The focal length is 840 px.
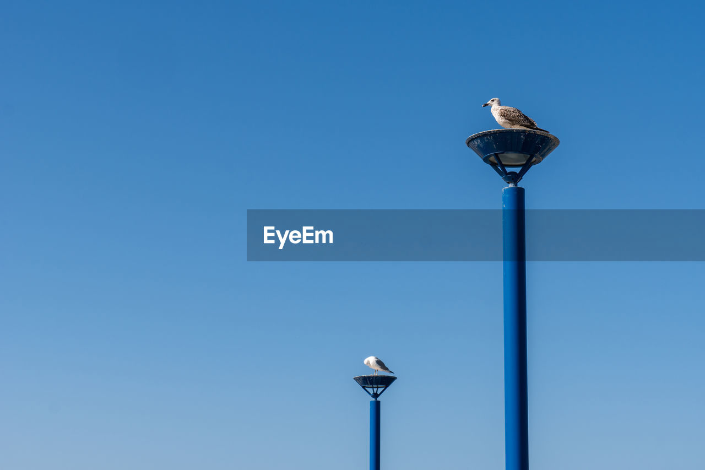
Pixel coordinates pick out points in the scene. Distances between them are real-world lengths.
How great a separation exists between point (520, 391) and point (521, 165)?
3821mm

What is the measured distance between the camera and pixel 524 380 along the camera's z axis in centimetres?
1297

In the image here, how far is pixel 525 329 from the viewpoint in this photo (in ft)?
43.2

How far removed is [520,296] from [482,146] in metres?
2.64

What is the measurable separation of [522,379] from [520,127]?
4154 millimetres

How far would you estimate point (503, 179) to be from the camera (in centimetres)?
1419

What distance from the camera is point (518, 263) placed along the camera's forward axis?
13.3m

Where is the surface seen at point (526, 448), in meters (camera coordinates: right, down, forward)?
(2.64, 3.24, 12.72)

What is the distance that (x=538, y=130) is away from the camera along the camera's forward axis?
13812mm

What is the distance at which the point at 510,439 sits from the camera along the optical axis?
1271 cm

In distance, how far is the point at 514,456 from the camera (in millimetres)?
12625

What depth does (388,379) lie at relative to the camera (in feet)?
97.0

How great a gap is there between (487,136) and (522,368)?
3.84 m

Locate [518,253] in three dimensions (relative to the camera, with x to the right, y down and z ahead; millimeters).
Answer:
(2653, 300, 13398)

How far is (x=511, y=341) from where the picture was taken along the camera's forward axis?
13047 mm

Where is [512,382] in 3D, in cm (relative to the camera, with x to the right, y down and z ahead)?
(247, 227, 1293)
